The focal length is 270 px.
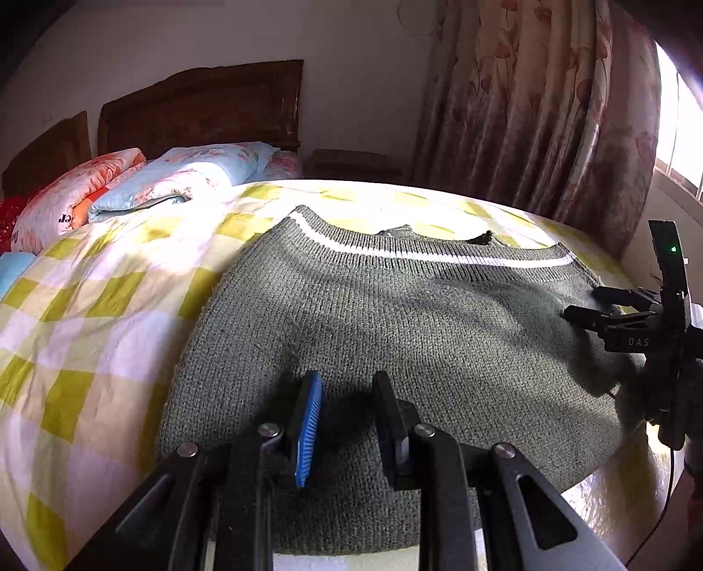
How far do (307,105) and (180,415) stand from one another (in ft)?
5.83

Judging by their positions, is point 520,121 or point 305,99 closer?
point 520,121

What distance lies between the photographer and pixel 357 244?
226mm

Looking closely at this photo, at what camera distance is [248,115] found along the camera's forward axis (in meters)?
1.23

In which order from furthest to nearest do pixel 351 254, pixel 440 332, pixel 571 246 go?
pixel 571 246, pixel 351 254, pixel 440 332

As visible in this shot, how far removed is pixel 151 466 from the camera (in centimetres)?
9.6

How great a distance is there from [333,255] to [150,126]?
1.93 meters

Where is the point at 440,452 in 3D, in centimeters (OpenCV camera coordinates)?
(2.7, 4.1, 6.5)

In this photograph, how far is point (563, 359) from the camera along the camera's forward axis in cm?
14.0

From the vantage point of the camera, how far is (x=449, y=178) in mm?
1164

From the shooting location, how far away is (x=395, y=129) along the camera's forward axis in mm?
1443

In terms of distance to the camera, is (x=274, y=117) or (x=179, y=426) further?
(x=274, y=117)

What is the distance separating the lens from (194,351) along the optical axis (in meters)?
0.11

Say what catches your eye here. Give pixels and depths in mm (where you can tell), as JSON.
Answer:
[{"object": "dark wooden headboard", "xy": [202, 106], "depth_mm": 1131}, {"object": "flowered curtain", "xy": [549, 119]}, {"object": "yellow-and-white checked bed sheet", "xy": [88, 316]}, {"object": "grey-green knitted sweater", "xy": [418, 334], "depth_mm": 151}]

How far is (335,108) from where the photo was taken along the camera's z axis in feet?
4.41

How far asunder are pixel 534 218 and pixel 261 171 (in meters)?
1.06

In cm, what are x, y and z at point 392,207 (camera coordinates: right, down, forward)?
(6.2, -13.4, 34.7)

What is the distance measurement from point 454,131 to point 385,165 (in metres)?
0.48
